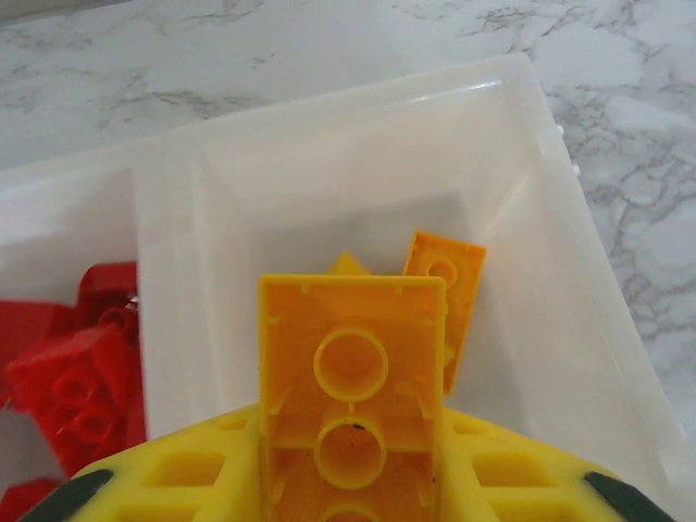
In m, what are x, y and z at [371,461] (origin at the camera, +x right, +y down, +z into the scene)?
(0.004, 0.036, 0.077)

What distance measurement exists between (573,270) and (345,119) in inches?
3.22

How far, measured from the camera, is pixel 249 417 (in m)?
0.083

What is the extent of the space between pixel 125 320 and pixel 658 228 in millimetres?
236

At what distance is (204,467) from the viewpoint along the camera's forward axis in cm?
7.2

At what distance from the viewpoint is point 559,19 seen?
0.762 ft

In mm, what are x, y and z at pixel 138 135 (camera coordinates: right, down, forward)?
(-115, -71, 233)

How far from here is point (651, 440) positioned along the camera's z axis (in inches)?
4.07

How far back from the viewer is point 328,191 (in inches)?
7.03

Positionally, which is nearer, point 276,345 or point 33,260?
point 276,345

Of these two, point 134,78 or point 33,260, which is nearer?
point 33,260

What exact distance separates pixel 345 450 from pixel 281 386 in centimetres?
1.7

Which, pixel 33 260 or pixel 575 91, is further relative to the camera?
pixel 575 91

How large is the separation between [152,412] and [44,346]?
0.073 m

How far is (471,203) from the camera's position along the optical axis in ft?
0.636

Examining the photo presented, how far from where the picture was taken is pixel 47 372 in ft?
0.486

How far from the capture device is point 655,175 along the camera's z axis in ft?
0.665

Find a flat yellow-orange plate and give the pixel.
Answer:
(446, 287)
